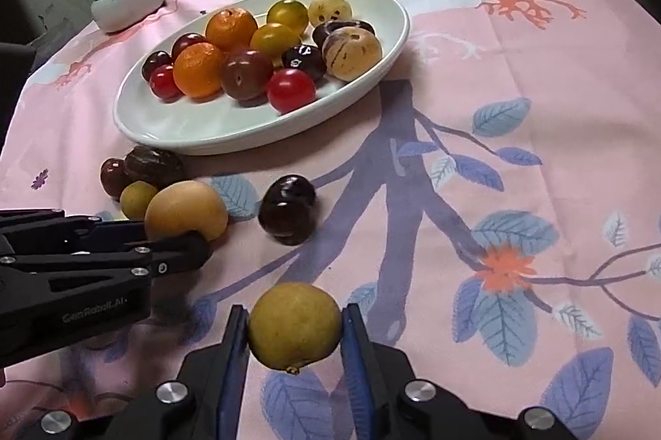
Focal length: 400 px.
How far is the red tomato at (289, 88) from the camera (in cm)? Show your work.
True size: about 3.2 cm
Endpoints: (268, 99), (310, 78)
Size in the image = sqrt((310 - 268)^2 + (99 - 78)^2) = 47 px
Depth = focal length * true size / size in the image = 400 * 3.2 / 47 = 27.2 cm
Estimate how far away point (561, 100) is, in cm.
21.1
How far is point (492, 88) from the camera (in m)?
0.239
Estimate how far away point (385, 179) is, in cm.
21.9
